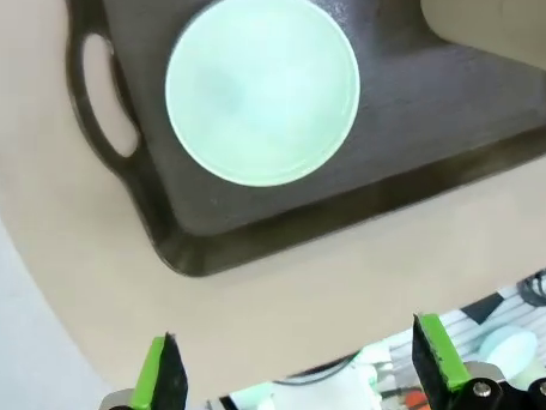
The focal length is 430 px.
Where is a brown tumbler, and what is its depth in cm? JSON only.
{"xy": [537, 0], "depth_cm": 17.6}
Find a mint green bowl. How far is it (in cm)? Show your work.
Location: (262, 88)
Edges: (164, 88), (359, 88)
Span in pixels = 359 - 164 = 195 px
True span ≈ 11.5 cm
Depth = focal length * true span / span in pixels = 430 * 11.5 / 195 = 25.4 cm
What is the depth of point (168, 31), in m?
0.264
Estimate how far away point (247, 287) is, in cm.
35.6
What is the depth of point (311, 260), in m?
0.365
